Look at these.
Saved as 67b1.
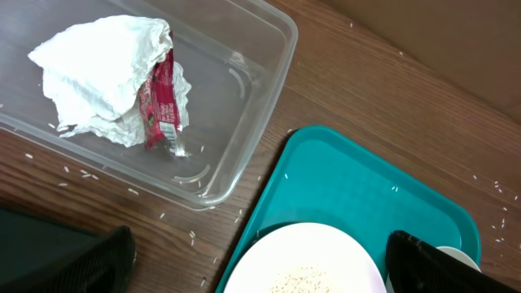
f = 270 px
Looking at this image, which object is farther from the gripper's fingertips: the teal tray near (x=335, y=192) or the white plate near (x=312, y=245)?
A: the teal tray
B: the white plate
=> A
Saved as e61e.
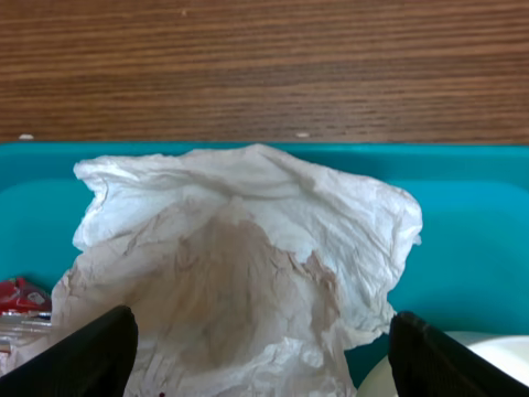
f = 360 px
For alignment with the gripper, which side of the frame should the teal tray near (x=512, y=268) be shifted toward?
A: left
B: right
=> A
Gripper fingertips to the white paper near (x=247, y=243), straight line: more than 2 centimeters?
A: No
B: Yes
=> B
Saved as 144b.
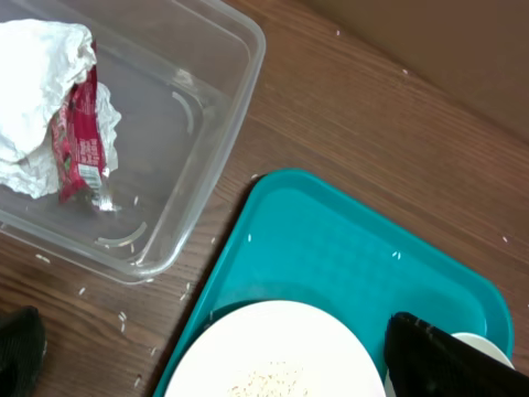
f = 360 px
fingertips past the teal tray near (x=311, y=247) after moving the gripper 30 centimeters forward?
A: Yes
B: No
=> A
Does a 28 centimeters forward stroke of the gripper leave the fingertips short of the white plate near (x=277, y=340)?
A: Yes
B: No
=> B
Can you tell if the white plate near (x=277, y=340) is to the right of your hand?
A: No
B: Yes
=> B
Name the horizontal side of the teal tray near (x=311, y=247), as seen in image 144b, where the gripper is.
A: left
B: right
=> A
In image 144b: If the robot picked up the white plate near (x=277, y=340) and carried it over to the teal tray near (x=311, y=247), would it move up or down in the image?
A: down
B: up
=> B
